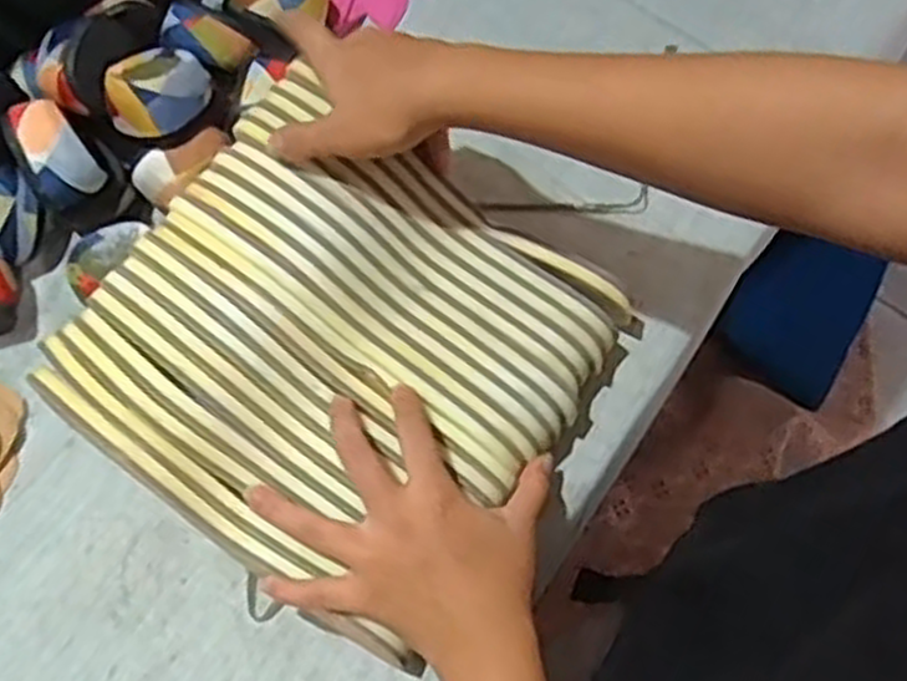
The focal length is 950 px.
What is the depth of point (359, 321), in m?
0.48
